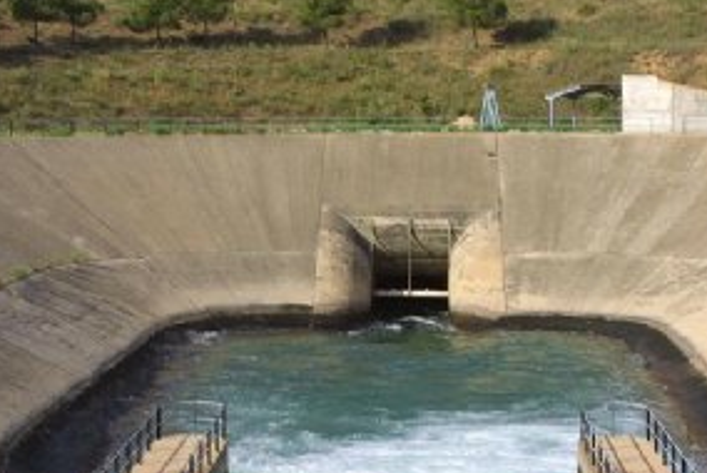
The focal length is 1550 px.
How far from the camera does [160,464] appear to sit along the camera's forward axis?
26027 mm

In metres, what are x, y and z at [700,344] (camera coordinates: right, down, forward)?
(9.30, 2.90, 41.22)

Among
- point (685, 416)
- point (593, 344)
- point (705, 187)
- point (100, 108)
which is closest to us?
point (685, 416)

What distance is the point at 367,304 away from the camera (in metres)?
51.3

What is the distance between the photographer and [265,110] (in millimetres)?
78784

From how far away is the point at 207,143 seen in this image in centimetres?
5891

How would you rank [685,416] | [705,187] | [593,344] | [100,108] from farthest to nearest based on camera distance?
[100,108] > [705,187] > [593,344] > [685,416]

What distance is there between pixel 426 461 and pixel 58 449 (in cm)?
749

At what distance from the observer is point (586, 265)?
50337 mm

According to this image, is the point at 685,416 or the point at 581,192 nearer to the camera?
the point at 685,416

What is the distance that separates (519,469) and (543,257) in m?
21.3

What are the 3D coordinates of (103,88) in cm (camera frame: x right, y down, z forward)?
(-1275, -755, 7929)

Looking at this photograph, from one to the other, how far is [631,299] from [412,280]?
926 cm

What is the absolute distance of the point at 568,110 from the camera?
78.7 m

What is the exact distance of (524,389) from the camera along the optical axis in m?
38.5

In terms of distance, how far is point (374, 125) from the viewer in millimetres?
69088

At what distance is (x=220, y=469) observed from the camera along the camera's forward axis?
2721cm

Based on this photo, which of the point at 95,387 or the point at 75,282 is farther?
the point at 75,282

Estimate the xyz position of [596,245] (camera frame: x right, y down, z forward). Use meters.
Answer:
(8.10, 0.29, 51.49)

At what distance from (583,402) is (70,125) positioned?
115 ft

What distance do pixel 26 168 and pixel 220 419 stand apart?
27279mm

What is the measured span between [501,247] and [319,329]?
7692 mm
